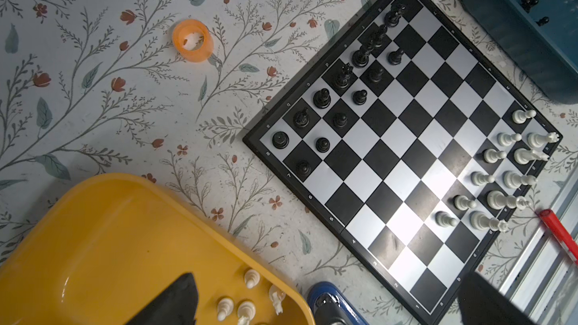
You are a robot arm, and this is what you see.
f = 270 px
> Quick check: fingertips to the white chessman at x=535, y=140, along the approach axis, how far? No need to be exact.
Around 23 cm forward.
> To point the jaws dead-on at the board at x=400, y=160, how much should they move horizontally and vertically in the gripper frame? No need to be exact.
Aligning the claw with the board at x=400, y=160 in the gripper's frame takes 9 cm to the right and 7 cm down.
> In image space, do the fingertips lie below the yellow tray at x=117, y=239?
Yes.
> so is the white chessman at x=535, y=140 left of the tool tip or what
No.
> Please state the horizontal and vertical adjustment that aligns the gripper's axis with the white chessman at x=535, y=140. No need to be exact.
Move 26 cm to the right and 7 cm down.
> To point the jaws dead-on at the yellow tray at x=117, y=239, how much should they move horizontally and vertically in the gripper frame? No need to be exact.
Aligning the claw with the yellow tray at x=117, y=239 in the tool frame takes 21 cm to the left and 12 cm down.
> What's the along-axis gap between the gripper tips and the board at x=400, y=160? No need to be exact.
20 cm along the approach axis.
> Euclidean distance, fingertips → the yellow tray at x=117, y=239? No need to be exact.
Estimated at 28 cm.
